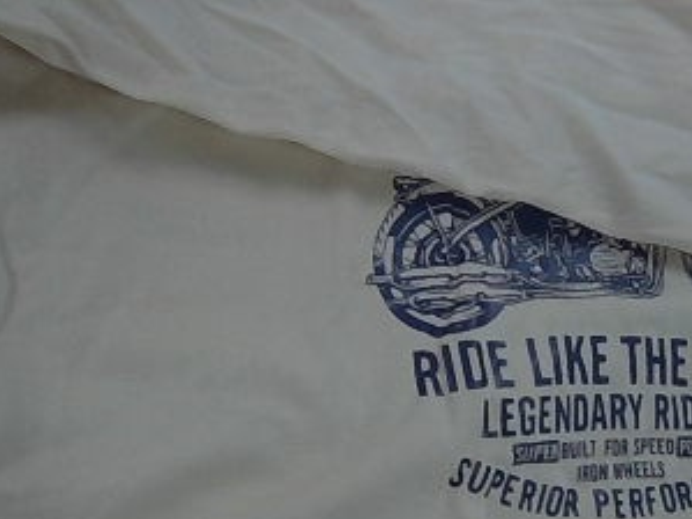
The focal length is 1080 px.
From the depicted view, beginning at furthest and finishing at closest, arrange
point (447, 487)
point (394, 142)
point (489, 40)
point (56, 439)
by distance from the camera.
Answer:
1. point (489, 40)
2. point (394, 142)
3. point (447, 487)
4. point (56, 439)

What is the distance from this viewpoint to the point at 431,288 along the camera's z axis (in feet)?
1.167

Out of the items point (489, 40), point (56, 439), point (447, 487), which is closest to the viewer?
point (56, 439)

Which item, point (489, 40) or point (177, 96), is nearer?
point (177, 96)

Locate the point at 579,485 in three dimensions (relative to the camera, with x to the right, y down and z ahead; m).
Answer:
(0.078, 0.075, 0.349)

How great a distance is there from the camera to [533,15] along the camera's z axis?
15.80 inches

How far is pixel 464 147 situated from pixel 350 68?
0.047m

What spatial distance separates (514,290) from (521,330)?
1.4 centimetres

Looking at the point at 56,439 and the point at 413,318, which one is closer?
the point at 56,439

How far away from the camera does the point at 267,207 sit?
1.136ft

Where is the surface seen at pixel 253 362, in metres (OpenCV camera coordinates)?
(-0.028, 0.031, 0.328)

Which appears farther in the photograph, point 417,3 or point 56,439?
point 417,3

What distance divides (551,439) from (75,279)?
158mm

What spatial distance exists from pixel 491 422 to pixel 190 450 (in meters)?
0.097

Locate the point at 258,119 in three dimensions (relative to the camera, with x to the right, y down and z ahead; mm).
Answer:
(-28, -45, 353)

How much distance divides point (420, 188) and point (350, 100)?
0.122ft

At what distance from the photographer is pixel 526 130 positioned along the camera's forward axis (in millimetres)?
383

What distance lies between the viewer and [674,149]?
1.321 feet

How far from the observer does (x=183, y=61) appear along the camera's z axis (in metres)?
0.351

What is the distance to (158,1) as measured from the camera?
13.94 inches

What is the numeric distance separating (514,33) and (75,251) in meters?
0.177

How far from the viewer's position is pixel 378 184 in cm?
36.3

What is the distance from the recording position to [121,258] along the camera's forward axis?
327mm
